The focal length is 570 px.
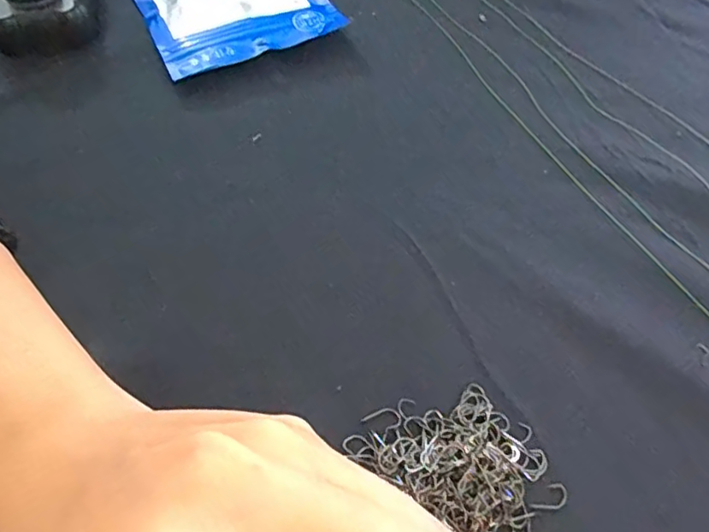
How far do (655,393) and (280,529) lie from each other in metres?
0.167

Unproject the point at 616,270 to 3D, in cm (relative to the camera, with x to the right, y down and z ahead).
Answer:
(10.9, 0.2, 23.6)

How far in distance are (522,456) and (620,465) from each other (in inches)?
1.37

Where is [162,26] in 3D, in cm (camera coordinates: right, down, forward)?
(-10.6, -13.2, 31.1)

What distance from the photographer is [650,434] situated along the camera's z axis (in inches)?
8.02

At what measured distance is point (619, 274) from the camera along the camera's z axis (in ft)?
0.773

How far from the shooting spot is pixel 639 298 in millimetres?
231

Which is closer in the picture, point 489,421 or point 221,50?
point 489,421

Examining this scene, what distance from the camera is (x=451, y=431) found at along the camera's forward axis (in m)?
0.199

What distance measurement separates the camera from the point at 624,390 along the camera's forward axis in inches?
8.34

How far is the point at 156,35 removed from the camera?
309mm

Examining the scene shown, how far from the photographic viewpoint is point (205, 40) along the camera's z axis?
299 millimetres

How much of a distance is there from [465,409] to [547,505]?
1.57 inches

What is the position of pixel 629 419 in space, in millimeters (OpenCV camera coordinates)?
(99, 55, 207)

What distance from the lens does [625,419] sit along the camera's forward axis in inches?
8.14

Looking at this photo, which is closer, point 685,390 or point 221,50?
point 685,390

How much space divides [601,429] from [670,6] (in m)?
0.290

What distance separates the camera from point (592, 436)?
204 mm

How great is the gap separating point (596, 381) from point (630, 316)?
0.033m

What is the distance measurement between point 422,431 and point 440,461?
0.51 inches
